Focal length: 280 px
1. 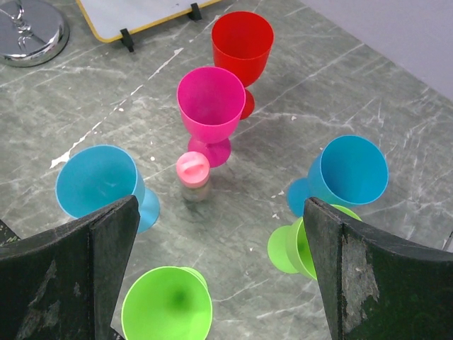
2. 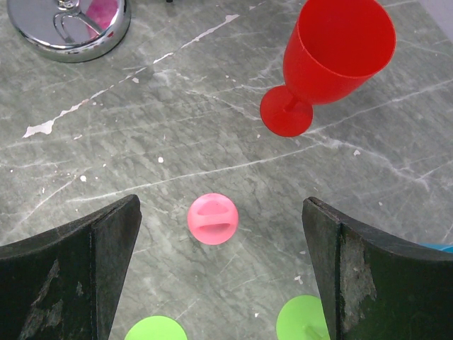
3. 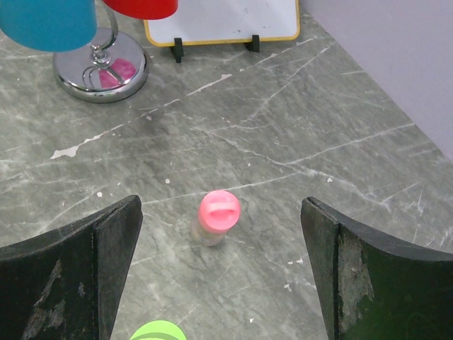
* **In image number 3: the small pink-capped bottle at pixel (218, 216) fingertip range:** 13.1 cm
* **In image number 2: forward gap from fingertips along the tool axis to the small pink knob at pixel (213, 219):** 2.5 cm
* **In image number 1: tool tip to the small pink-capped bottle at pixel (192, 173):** 19.7 cm
